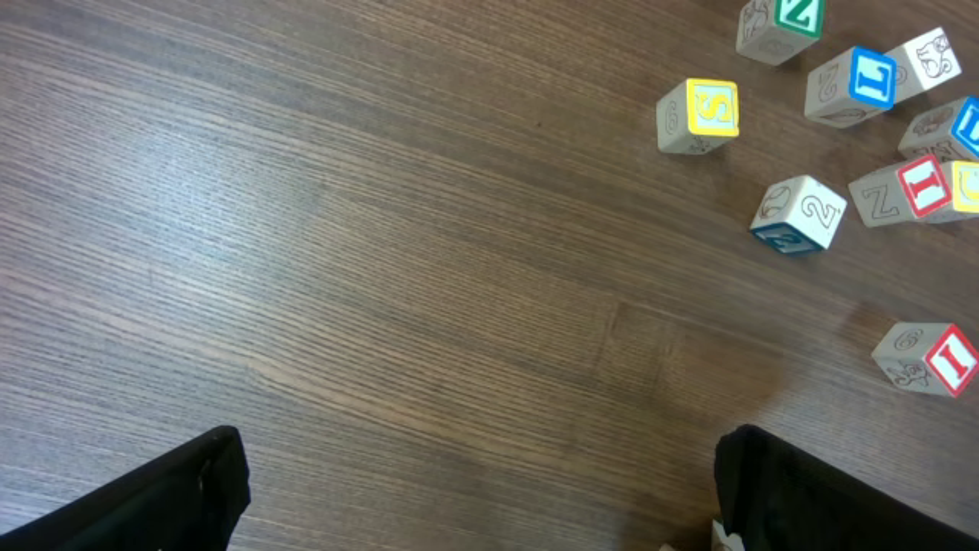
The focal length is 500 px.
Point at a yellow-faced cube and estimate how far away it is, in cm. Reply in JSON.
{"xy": [698, 107], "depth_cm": 25.2}
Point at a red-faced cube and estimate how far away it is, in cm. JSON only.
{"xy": [926, 357], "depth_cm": 26.7}
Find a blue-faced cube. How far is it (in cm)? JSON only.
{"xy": [800, 211], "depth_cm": 26.0}
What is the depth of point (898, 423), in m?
0.30
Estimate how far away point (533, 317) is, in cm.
25.9
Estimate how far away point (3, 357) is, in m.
0.21
